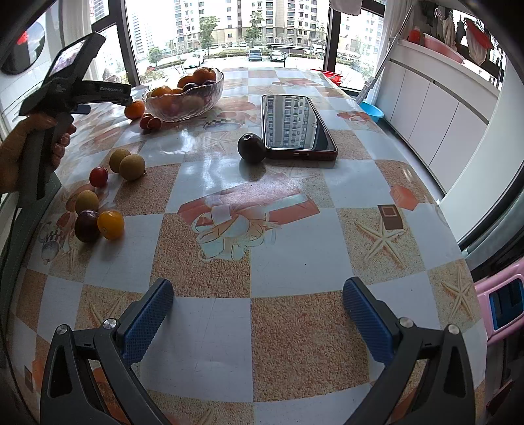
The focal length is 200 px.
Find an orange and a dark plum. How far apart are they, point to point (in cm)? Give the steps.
Orange: pixel (135, 109), depth ~ 24.6 cm
Dark plum: pixel (251, 148), depth ~ 16.2 cm
Difference in the image plane ~ 23.1 cm
Depth difference = 24.6 - 16.2 = 8.4 cm
Total distance = sqrt(difference in the image plane**2 + depth difference**2) = sqrt(23.1**2 + 8.4**2) = 24.6 cm
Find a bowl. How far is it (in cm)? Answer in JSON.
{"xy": [215, 88], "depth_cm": 21.6}
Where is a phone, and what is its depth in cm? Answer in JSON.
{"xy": [296, 122], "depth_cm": 20.6}
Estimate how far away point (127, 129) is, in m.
0.241
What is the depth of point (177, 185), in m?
0.161
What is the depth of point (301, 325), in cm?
9.8
